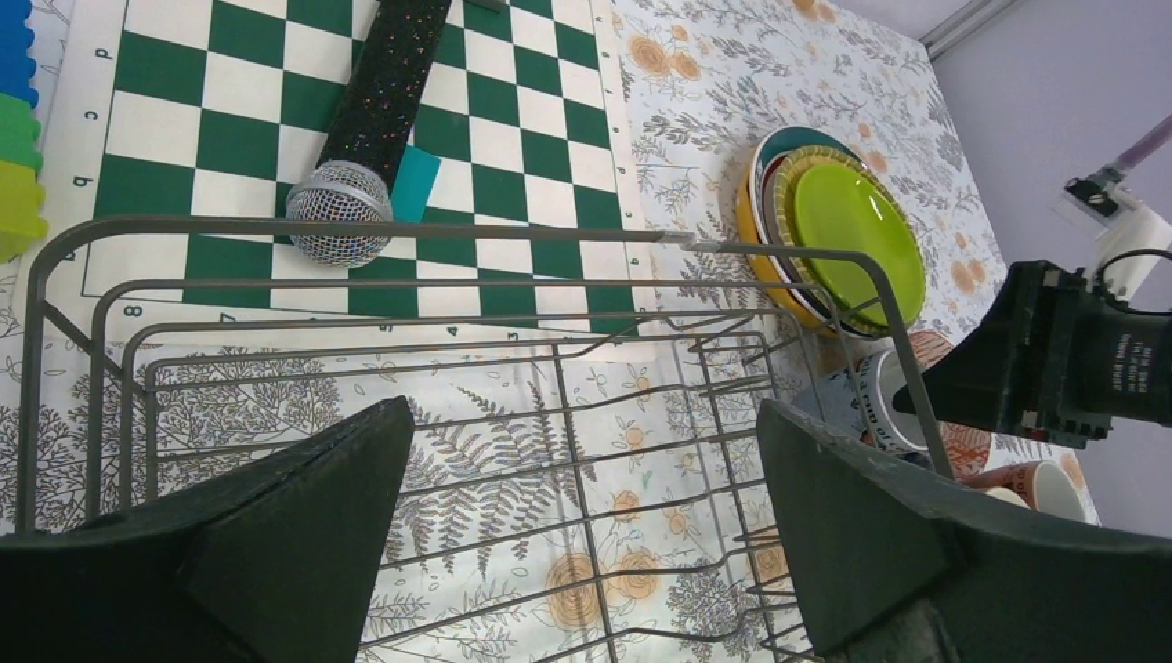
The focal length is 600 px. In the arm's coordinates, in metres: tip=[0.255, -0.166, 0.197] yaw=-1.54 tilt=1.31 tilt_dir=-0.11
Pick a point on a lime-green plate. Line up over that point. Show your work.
Lime-green plate: at (847, 217)
Spot straight below the gripper: (405, 499)
Gap right in the image ≈ 0.334 m
Gap up in the image ≈ 0.255 m
Image right, in the arm's axes = (cos(yaw), sin(yaw)) = (cos(-1.54), sin(-1.54)) = (0.031, -1.000)
Image up, in the arm's axes = (-sin(yaw), cos(yaw)) = (1.000, 0.031)
Move = gap right · image right + gap up · image up = 0.334 · (0.031, -1.000) + 0.255 · (1.000, 0.031) = (0.265, -0.326) m
Goal = tip + move = (0.255, -0.166) + (0.265, -0.326) = (0.520, -0.492) m
Distance to move = √(0.265² + (-0.326)²) = 0.420 m
Lined up before the move (within 0.02 m)? 0.420 ≥ 0.02, so no
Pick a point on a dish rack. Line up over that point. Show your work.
Dish rack: at (722, 344)
Spot straight below the gripper: (405, 499)
Gap right in the image ≈ 0.215 m
Gap up in the image ≈ 0.127 m
Image right, in the arm's axes = (cos(yaw), sin(yaw)) = (cos(-1.54), sin(-1.54)) = (0.031, -1.000)
Image up, in the arm's axes = (-sin(yaw), cos(yaw)) = (1.000, 0.031)
Move = gap right · image right + gap up · image up = 0.215 · (0.031, -1.000) + 0.127 · (1.000, 0.031) = (0.134, -0.211) m
Goal = tip + move = (0.255, -0.166) + (0.134, -0.211) = (0.389, -0.377) m
Distance to move = √(0.134² + (-0.211)²) = 0.250 m
Lined up before the move (within 0.02 m)? 0.250 ≥ 0.02, so no
